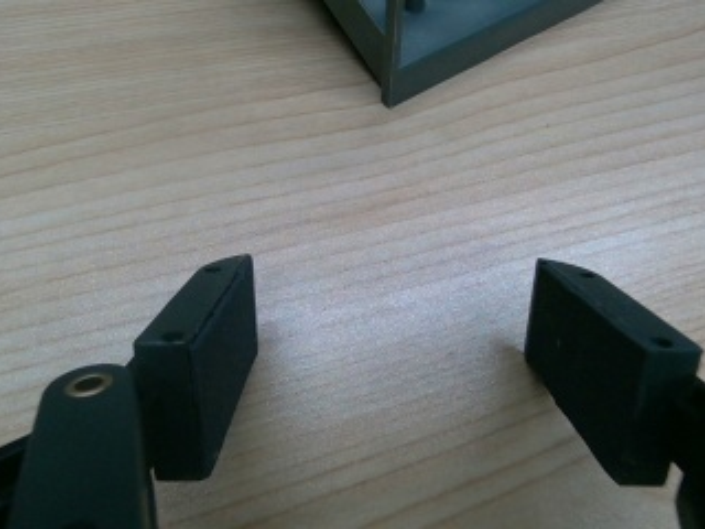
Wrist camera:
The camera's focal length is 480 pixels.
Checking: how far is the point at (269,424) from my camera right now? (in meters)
0.10 m
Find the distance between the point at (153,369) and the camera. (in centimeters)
6 cm
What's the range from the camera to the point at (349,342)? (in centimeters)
11 cm
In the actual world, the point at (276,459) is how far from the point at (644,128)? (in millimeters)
143 mm
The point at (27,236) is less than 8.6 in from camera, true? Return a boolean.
True
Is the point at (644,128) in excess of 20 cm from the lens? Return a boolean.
False
